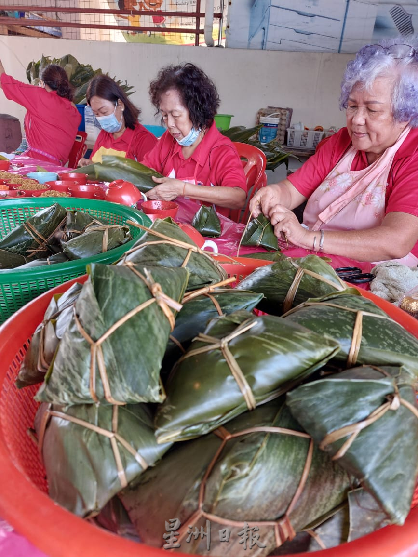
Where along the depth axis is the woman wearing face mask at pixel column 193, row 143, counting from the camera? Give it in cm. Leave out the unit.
207.0

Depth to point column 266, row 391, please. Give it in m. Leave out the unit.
0.695

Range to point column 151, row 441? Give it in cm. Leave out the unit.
68.3

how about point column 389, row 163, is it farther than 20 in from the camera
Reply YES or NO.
YES

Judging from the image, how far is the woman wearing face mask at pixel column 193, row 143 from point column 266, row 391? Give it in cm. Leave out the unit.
159.0

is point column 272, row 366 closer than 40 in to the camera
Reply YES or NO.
YES

